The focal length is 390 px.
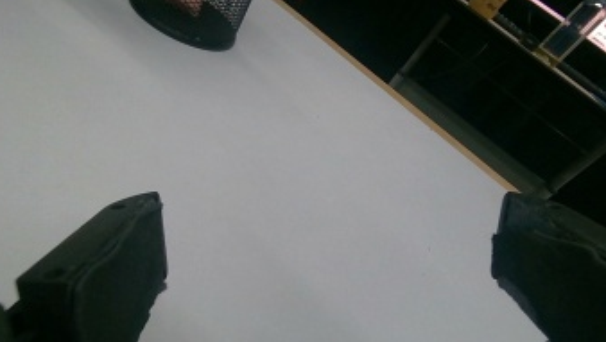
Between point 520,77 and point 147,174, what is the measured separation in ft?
5.43

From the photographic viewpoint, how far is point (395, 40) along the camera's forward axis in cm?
164.2

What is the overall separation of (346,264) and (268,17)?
0.999 ft

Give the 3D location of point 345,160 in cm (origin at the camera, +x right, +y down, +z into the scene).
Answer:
(3.0, -0.7, 27.8)

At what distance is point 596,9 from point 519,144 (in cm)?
61.8

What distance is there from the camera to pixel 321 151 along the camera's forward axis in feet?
0.89

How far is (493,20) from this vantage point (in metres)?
1.31

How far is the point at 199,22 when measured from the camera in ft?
0.91

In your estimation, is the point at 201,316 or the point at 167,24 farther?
the point at 167,24

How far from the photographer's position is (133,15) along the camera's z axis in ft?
0.89

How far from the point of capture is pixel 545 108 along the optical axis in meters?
1.51

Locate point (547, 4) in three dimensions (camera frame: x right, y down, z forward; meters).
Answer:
(0.841, -0.573, 1.365)

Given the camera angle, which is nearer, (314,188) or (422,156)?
(314,188)

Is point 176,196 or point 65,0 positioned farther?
point 65,0

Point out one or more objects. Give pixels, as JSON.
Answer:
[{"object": "mesh cup", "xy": [189, 6]}]

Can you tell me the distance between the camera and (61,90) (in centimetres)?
18.4

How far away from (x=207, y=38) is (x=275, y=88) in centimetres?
6.1

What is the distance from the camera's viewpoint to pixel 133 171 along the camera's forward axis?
0.17 metres
